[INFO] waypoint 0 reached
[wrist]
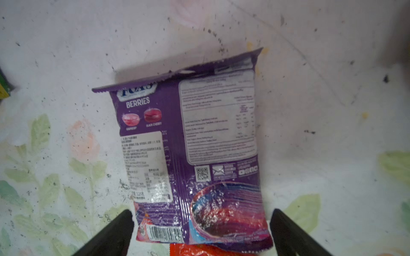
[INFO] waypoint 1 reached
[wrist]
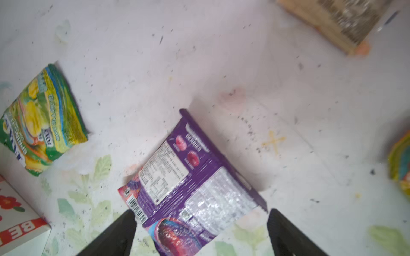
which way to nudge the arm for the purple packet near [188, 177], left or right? left
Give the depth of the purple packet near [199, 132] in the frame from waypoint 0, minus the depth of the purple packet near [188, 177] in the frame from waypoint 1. -5.8 cm
